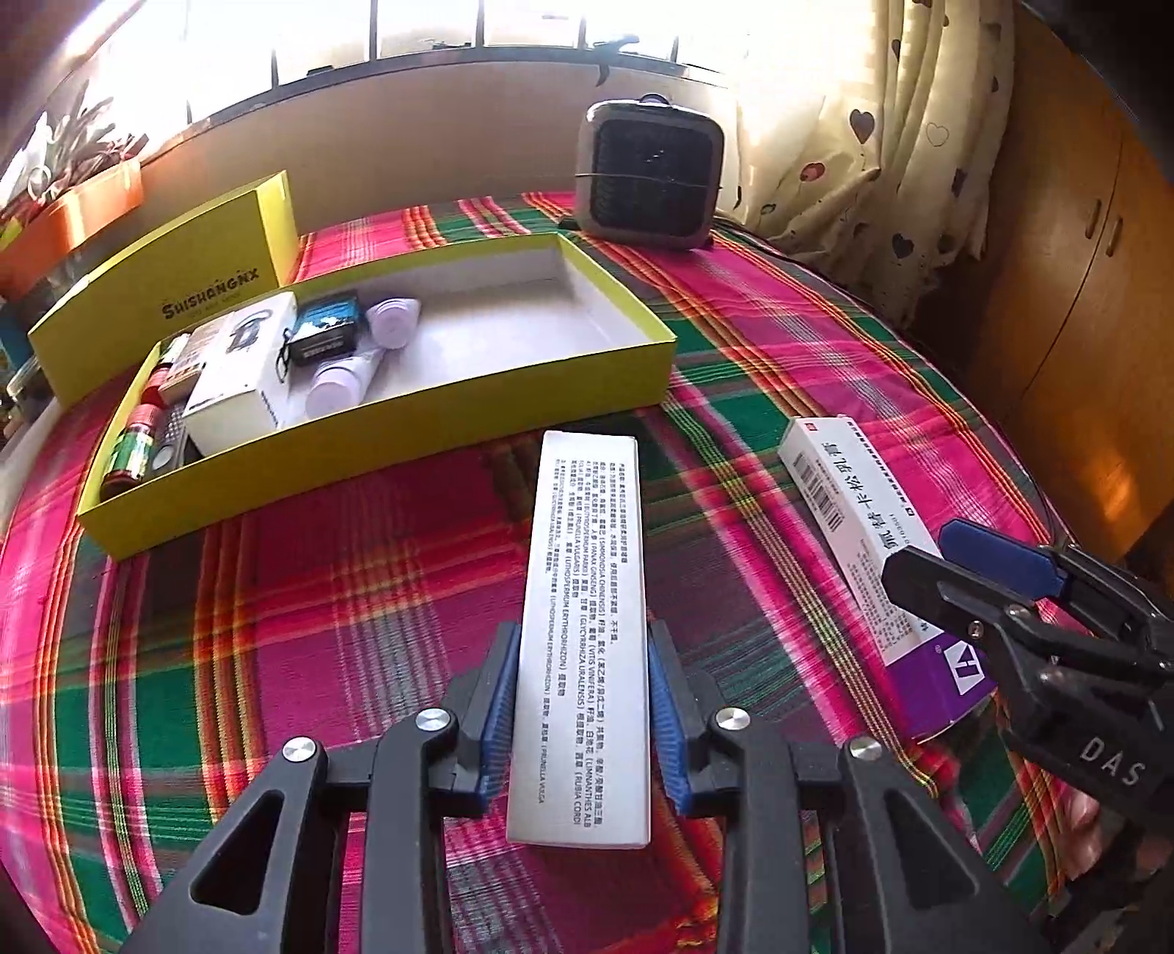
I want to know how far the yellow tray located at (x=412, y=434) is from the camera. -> Its depth is about 15.5 centimeters.
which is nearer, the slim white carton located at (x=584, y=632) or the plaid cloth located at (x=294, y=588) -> That's the slim white carton.
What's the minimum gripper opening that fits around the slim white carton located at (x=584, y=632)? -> Around 3.1 centimeters, I'd say.
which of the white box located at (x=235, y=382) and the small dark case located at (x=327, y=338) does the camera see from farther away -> The small dark case.
